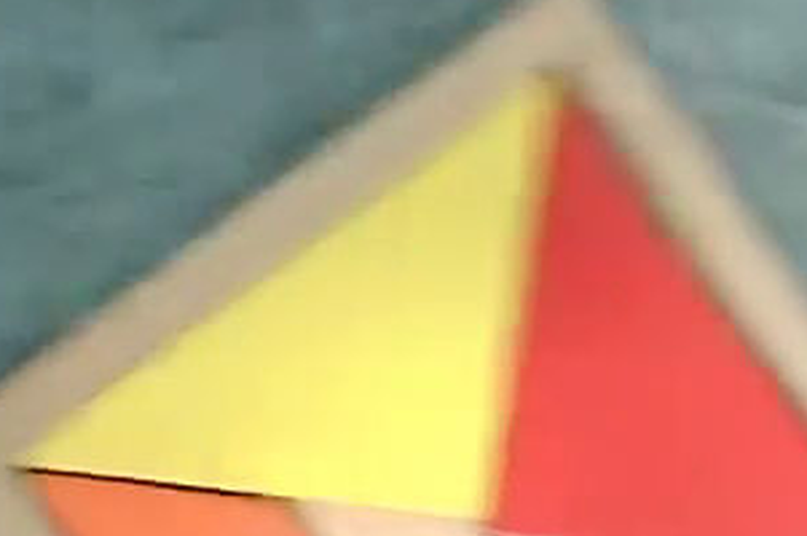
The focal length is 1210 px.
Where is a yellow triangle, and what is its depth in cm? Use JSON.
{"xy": [355, 376], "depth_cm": 18.0}
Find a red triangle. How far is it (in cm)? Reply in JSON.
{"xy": [652, 438], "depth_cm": 18.5}
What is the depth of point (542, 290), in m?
0.18
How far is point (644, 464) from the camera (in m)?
0.18
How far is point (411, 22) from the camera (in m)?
0.19
